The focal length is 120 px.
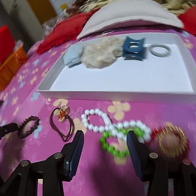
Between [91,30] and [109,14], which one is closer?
[109,14]

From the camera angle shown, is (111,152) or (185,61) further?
(185,61)

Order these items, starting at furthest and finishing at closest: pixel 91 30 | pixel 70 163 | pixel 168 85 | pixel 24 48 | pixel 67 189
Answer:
pixel 24 48, pixel 91 30, pixel 168 85, pixel 67 189, pixel 70 163

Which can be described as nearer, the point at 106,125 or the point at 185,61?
the point at 106,125

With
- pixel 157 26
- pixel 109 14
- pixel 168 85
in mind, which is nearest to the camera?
pixel 168 85

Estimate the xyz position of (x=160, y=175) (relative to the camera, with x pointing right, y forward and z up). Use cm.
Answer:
(3.8, 5.0, -4.7)

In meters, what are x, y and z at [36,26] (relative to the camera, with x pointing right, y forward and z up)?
(-0.880, 1.235, 1.026)

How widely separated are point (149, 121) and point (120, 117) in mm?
45

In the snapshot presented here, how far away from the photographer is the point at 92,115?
19.4cm

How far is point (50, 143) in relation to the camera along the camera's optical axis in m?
0.187

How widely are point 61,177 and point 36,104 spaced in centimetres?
26.2

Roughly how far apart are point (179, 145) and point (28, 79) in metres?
0.525

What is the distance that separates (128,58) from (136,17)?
0.209 meters

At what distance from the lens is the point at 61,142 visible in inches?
7.11

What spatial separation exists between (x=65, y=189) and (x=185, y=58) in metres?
0.331

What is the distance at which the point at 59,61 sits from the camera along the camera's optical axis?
0.325 metres

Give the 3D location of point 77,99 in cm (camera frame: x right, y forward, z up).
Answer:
(-4.0, 23.1, -0.2)

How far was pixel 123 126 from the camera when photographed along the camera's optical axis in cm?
15.4

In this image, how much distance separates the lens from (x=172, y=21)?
26.6 centimetres

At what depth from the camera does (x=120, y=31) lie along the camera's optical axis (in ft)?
1.290

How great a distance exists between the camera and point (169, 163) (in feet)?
0.203

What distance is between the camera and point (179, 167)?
2.19 inches
